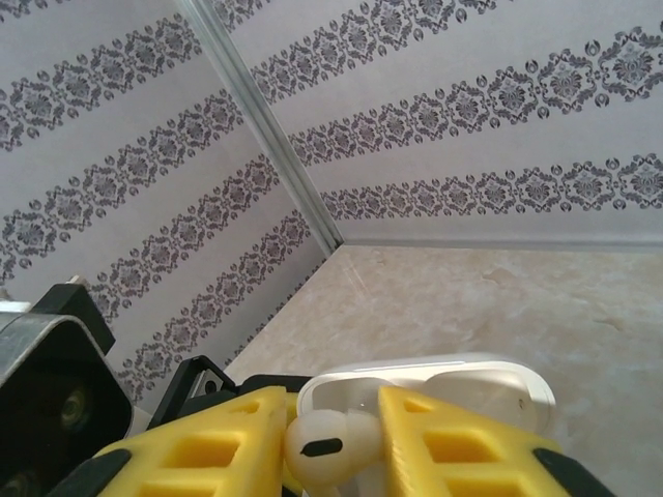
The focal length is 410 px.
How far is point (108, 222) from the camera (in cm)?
62.6
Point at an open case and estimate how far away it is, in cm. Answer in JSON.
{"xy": [467, 377], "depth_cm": 9.3}
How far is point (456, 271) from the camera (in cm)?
60.3
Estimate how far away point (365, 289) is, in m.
0.681
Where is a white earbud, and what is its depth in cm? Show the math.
Location: (321, 450)
Edges: (285, 453), (381, 453)
Apparent span = 381 - 285 = 96 px
True span: about 1.9 cm
Depth = focal length * true span / apparent span = 410 * 1.9 / 96 = 8.1 cm
